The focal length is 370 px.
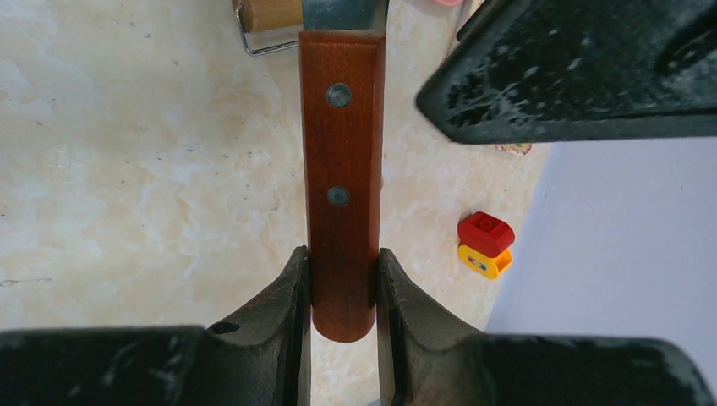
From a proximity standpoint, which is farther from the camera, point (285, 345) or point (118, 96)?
point (118, 96)

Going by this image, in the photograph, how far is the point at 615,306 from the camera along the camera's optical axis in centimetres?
53.0

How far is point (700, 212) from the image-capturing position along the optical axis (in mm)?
451

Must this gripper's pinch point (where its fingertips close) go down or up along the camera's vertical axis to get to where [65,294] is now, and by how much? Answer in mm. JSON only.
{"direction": "down", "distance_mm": 35}

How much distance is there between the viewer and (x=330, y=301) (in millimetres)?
131

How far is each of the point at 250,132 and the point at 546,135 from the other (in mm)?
230

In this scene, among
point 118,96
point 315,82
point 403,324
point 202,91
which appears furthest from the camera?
point 202,91

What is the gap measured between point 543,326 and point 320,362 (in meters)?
0.413

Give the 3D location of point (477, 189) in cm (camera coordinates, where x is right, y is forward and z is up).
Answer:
(15.3, 47.3, 2.0)

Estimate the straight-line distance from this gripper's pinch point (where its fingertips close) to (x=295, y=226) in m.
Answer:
0.173

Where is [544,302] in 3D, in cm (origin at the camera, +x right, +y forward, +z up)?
(31.2, 60.9, -16.2)

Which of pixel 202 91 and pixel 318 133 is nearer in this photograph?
pixel 318 133

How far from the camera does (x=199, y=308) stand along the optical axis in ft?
0.939

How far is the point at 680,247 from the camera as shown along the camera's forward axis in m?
0.468

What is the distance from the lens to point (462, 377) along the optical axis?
1.64 inches

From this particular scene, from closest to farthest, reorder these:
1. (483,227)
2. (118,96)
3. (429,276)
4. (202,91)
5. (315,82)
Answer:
(315,82) → (118,96) → (202,91) → (483,227) → (429,276)

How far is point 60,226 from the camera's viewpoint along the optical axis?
20.9 centimetres

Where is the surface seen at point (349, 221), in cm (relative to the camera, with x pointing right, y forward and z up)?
(-0.3, 11.6, -0.5)

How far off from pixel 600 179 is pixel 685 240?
12.5 cm

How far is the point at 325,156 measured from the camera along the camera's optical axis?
0.106m

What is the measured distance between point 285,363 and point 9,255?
221 millimetres

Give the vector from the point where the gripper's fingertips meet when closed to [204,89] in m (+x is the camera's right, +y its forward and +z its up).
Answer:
(-0.094, 0.080, 0.094)

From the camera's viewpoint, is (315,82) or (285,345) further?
(315,82)

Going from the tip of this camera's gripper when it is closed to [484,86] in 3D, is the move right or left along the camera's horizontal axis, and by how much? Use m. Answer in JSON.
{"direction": "right", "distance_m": 0.024}

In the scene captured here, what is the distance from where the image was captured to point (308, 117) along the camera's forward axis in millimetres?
101

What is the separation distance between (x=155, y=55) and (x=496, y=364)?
239 mm
